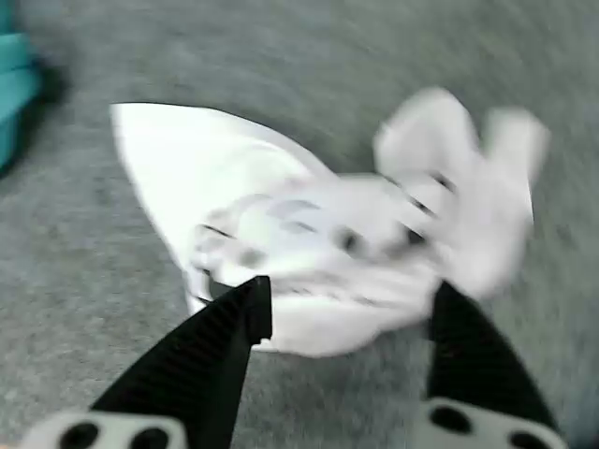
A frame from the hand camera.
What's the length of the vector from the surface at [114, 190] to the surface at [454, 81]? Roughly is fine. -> Close to 8 inches.
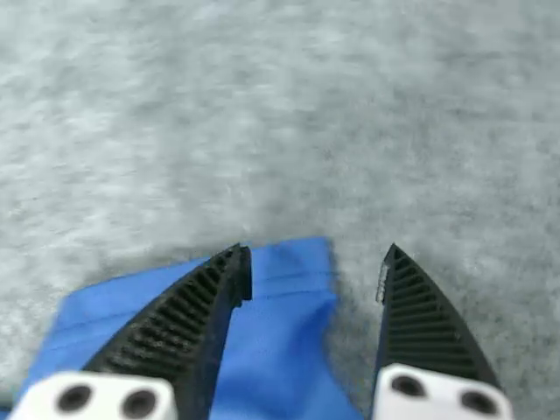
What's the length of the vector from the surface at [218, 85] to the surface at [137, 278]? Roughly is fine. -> Close to 3 inches.
